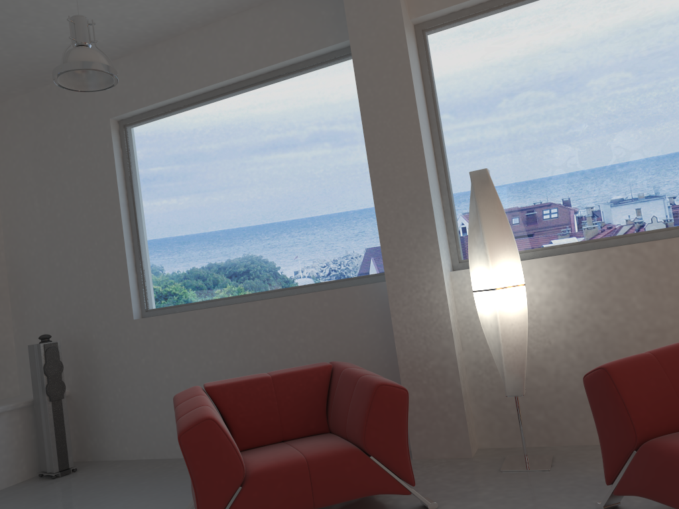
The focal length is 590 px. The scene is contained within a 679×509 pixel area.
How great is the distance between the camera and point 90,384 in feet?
17.4

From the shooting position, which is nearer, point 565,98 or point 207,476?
point 207,476

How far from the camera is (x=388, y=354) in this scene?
13.8 ft

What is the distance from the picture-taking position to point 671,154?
3624 mm

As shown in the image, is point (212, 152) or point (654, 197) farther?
point (212, 152)

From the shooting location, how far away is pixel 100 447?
17.2 feet

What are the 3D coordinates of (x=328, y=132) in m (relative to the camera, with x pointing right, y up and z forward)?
(-0.08, 0.94, 4.54)

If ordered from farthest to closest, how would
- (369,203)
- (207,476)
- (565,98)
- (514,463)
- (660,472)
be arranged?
(369,203), (565,98), (514,463), (207,476), (660,472)

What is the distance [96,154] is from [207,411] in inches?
132

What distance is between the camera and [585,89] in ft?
12.5

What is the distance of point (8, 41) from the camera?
463 centimetres

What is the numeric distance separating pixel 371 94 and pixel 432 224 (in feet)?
3.28

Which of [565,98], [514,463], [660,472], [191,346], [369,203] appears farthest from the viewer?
[191,346]

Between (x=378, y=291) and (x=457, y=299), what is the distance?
56 cm

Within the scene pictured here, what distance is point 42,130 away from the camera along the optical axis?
556cm

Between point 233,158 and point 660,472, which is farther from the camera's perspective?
point 233,158

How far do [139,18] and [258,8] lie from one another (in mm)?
929

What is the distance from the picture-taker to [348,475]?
285 cm

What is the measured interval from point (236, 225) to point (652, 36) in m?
3.25

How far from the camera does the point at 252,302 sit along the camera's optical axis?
15.2 feet

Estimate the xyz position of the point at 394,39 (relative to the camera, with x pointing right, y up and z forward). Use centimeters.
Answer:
(37, 146, 399)

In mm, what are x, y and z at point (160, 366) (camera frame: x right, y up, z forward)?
(-1523, -949, 4992)

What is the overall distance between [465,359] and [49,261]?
155 inches
